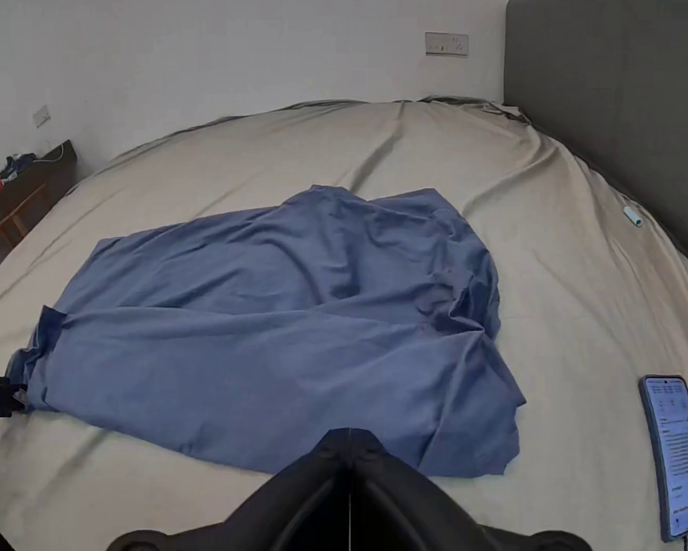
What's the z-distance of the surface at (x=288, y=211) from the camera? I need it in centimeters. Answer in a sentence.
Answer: Along the camera's viewing axis, the surface at (x=288, y=211) is 40.4 cm out.
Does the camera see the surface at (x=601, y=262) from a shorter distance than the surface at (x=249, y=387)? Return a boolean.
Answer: False
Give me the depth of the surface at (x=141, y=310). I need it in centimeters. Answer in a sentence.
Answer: The camera is separated from the surface at (x=141, y=310) by 31.3 cm.
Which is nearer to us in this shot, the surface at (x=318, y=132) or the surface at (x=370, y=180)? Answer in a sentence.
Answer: The nearer to the camera, of the surface at (x=318, y=132) and the surface at (x=370, y=180), is the surface at (x=370, y=180).
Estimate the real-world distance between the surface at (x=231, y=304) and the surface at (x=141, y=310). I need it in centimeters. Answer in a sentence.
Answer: A straight line from the surface at (x=231, y=304) to the surface at (x=141, y=310) would be 12.8 cm long.
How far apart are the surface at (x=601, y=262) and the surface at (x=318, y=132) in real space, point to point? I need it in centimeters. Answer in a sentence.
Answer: The distance separating the surface at (x=601, y=262) and the surface at (x=318, y=132) is roughly 74.0 cm.
